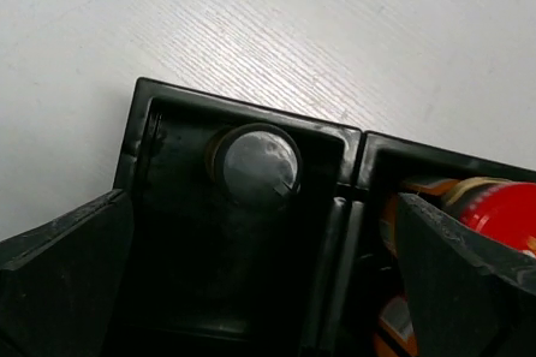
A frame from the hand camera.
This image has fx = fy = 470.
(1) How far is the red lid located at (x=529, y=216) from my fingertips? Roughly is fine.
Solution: Close to 13cm.
